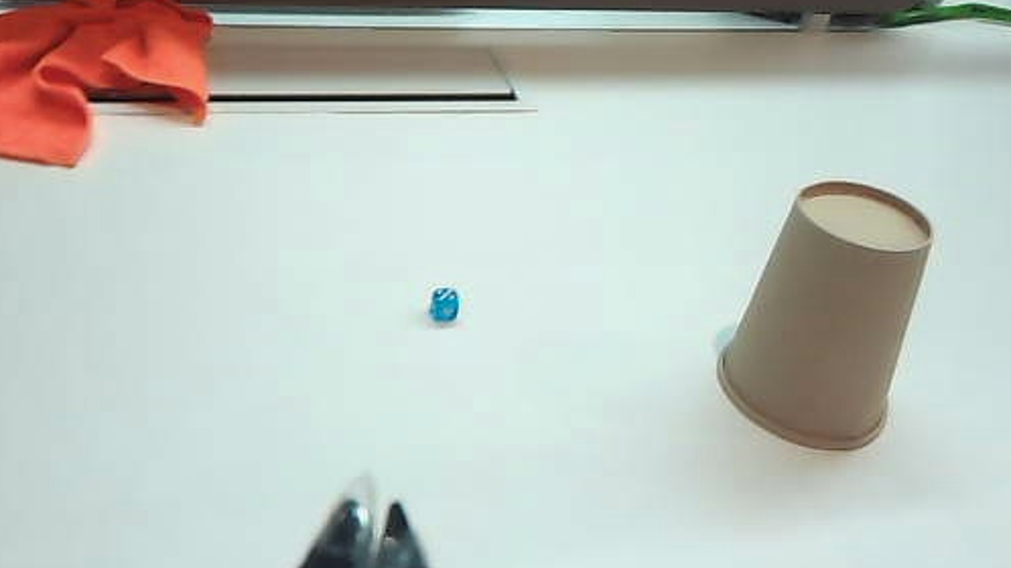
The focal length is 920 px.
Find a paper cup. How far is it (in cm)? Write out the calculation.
Location: (831, 313)
Endpoints: (788, 440), (857, 183)
Apparent size = √((857 - 788)² + (440 - 183)²) = 266 px
True size ≈ 11.2 cm
Depth = focal length · true size / apparent size = 920 · 11.2 / 266 = 38.7 cm
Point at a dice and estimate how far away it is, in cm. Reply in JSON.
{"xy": [445, 305], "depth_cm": 43.4}
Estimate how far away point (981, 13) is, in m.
0.92
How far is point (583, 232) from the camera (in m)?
0.52
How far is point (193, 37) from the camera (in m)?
0.65
